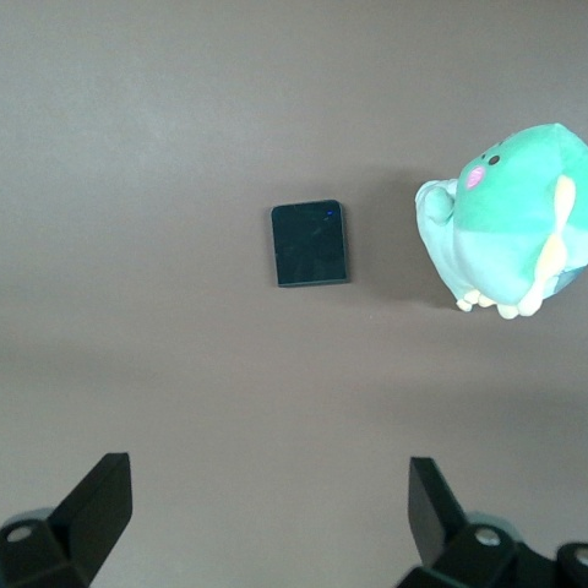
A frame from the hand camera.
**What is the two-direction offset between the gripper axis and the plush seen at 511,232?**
Right: 15.0 centimeters, then up: 8.4 centimeters.

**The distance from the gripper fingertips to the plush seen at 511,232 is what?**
23.7 centimeters.

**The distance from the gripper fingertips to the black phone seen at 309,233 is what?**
34.3 centimeters.

